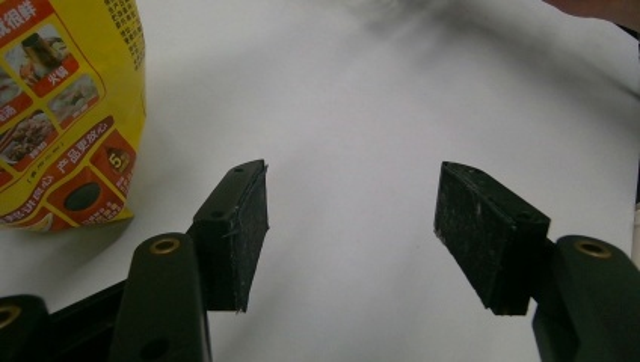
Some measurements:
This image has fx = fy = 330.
(1) Would you say the spot at pixel [628, 154] sits under 20 inches away from the camera?
Solution: yep
(2) Could you estimate how far the spot at pixel [343, 251] is from the camera (inches)?
Solution: approximately 6.6 inches
(3) checking depth order, the spot at pixel [17, 163] or the spot at pixel [440, 97] nearer the camera?
Solution: the spot at pixel [17, 163]
(4) Quick one: depth of the spot at pixel [488, 254] (inches)?
Solution: approximately 3.1 inches
(5) Is the spot at pixel [325, 119] set back farther from the camera than the spot at pixel [169, 189]?
Solution: yep
